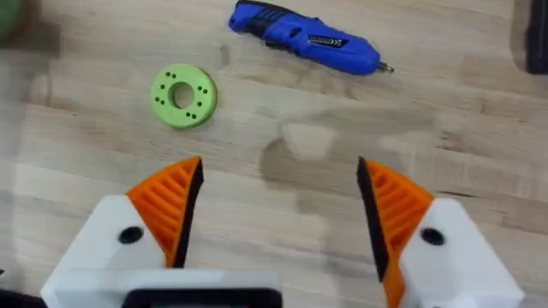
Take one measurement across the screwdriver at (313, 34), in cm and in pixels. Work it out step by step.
Actual span ≈ 5.2 cm
Opposite edges: (306, 58), (319, 19)
Span in the image = √((319 − 306)² + (58 − 19)²) = 41 px
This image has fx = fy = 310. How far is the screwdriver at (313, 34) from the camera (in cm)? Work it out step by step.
Distance from the camera = focal length × actual span ÷ span in the image = 310 × 5.2 ÷ 41 = 39.3 cm
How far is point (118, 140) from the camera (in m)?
0.463
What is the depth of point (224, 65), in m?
0.449
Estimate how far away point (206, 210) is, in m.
0.460
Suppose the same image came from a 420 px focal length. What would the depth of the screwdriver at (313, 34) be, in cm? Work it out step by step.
Distance from the camera = focal length × actual span ÷ span in the image = 420 × 5.2 ÷ 41 = 53.3 cm
